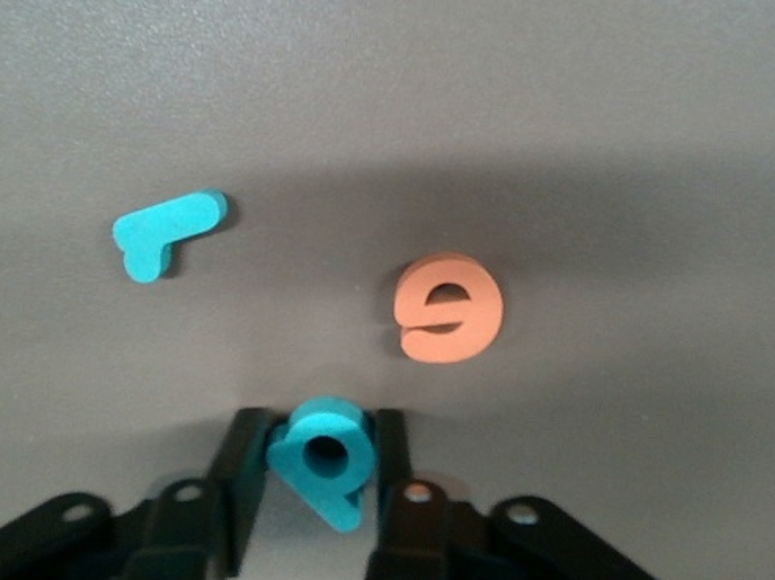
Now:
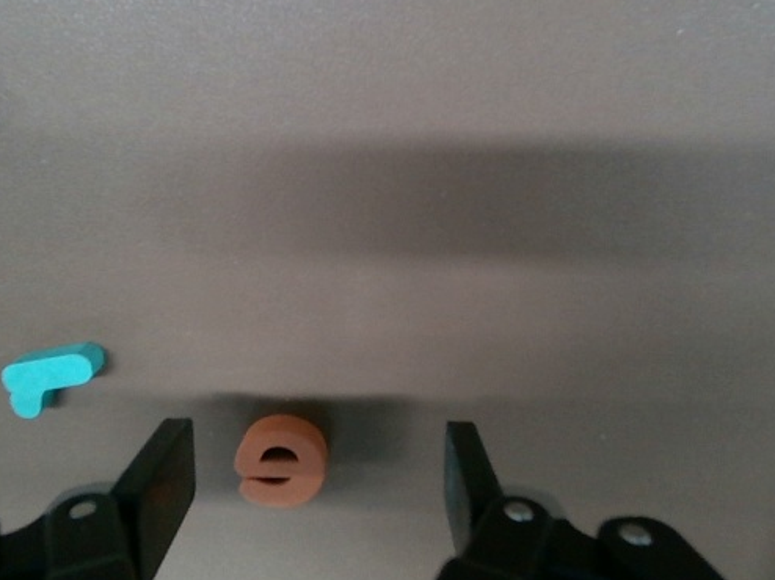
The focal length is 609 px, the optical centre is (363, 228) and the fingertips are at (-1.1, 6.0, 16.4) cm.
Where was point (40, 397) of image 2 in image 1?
[158, 253]
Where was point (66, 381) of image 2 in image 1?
[189, 229]
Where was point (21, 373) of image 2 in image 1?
[136, 225]
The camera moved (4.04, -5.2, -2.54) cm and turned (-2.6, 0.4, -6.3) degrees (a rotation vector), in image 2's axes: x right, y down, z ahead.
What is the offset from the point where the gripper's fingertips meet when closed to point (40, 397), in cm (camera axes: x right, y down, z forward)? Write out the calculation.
Same point in image 1: (158, 253)
Lens distortion: small
With the camera's turn undone = (158, 253) rotated by (2.6, -0.4, 6.3) degrees = (153, 203)
Parallax in y = 203 − 397 = -194 px
Pixels from centre = 203 − 228 = -25 px
Depth = (focal length × move down − pixels from centre × move ahead) / parallax = (609 × (-5.2) − (-25) × (-2.54)) / (-194) = (-3166.8 − 63.5) / (-194) = -3230.3 / (-194) = 16.7 cm
Right of the camera = (x − centre x) × depth / focal length = (40 − 363) × 16.7 / 609 = -8.9 cm
Down from the camera = (y − centre y) × depth / focal length = (397 − 228) × 16.7 / 609 = 4.6 cm
Offset = (right, down, depth) − fingertips = (-8.9, 4.6, 16.7) − (-1.1, 6.0, 16.4) = (-7.8, -1.4, 0.3) cm
Is that point where the fingertips would close? no
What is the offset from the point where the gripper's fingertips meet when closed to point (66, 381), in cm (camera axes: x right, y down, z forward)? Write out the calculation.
Same point in image 1: (189, 229)
Lens distortion: small
With the camera's turn undone = (189, 229) rotated by (2.6, -0.4, 6.3) degrees = (187, 182)
Parallax in y = 182 − 381 = -199 px
Pixels from centre = 182 − 228 = -46 px
Depth = (focal length × move down − pixels from centre × move ahead) / parallax = (609 × (-5.2) − (-46) × (-2.54)) / (-199) = (-3166.8 − 116.84) / (-199) = -3283.64 / (-199) = 16.5 cm
Right of the camera = (x − centre x) × depth / focal length = (66 − 363) × 16.5 / 609 = -8.0 cm
Down from the camera = (y − centre y) × depth / focal length = (381 − 228) × 16.5 / 609 = 4.1 cm
Offset = (right, down, depth) − fingertips = (-8.0, 4.1, 16.5) − (-1.1, 6.0, 16.4) = (-6.9, -1.9, 0.1) cm
Is that point where the fingertips would close? no
